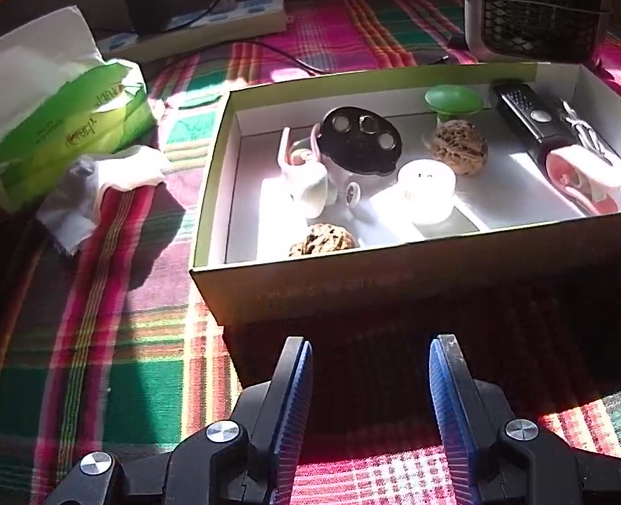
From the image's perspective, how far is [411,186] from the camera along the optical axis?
0.196 metres

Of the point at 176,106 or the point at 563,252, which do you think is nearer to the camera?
the point at 563,252

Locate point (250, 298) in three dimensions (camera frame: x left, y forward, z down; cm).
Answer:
(2.3, 16.2, 1.7)

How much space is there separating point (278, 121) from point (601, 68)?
302mm

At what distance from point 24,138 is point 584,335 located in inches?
13.80

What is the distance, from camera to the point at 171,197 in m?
0.247

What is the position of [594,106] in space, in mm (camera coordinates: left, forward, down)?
(-187, 231, -98)

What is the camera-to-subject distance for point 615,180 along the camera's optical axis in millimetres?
170

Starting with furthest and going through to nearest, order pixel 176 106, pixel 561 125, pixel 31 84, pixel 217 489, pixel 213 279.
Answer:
pixel 176 106, pixel 31 84, pixel 561 125, pixel 213 279, pixel 217 489

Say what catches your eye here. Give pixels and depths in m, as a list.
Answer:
- white round jar (426,183): 0.194 m
- open box (440,277): 0.161 m
- green cap (453,100): 0.218 m
- green tissue pack (55,113): 0.266 m

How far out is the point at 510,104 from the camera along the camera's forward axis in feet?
0.754

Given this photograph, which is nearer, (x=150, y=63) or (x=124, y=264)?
(x=124, y=264)

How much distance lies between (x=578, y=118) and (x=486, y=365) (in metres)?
0.182

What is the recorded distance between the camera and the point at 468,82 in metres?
0.249

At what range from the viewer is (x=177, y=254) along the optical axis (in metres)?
0.213

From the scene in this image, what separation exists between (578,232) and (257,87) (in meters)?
0.196

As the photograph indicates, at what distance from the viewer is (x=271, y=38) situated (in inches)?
15.79

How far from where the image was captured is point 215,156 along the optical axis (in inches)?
8.19
